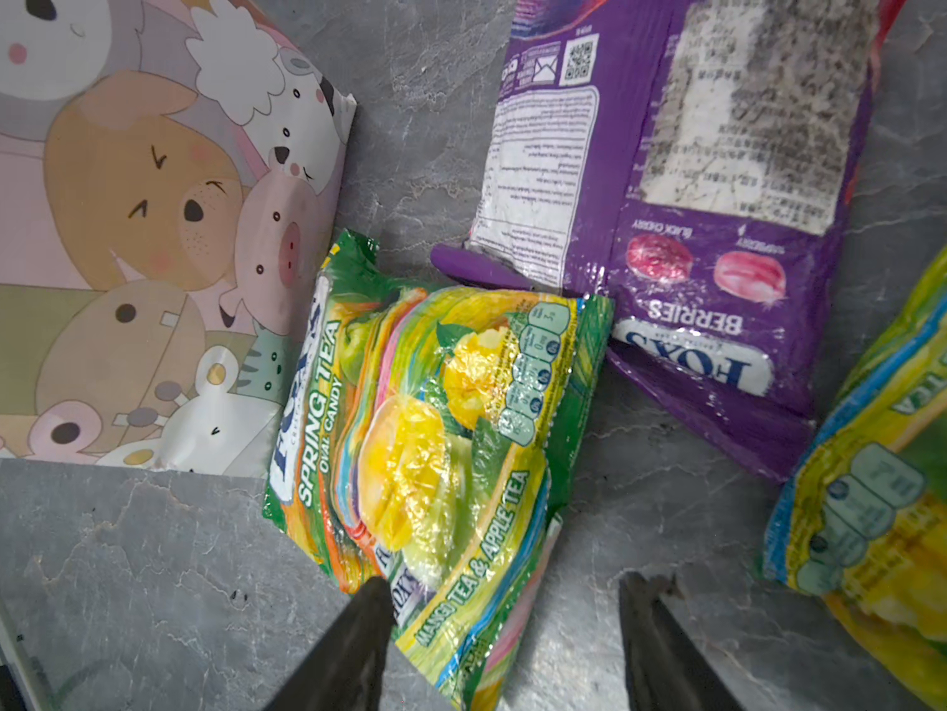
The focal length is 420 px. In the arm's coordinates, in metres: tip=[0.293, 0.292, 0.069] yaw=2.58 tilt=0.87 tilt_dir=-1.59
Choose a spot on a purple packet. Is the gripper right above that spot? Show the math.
Purple packet: pixel (681, 118)
Where the gripper would land: (584, 557)
Offset right in the picture ≈ 0.047 m
Offset up in the picture ≈ 0.109 m
Picture right, in the arm's axes = (cos(yaw), sin(yaw)) = (cos(2.58), sin(2.58)) = (-0.846, 0.533)
Picture up, in the arm's axes = (-sin(yaw), cos(yaw)) = (-0.533, -0.846)
Move = offset right × picture right + offset up × picture up = 0.047 × (-0.846, 0.533) + 0.109 × (-0.533, -0.846) = (-0.098, -0.067) m
Goal = tip + move = (0.293, 0.292) + (-0.098, -0.067) = (0.195, 0.225) m
Length of the move = √((-0.098)² + (-0.067)²) = 0.119 m
Lined up (within 0.02 m)? 0.119 ≥ 0.02, so no
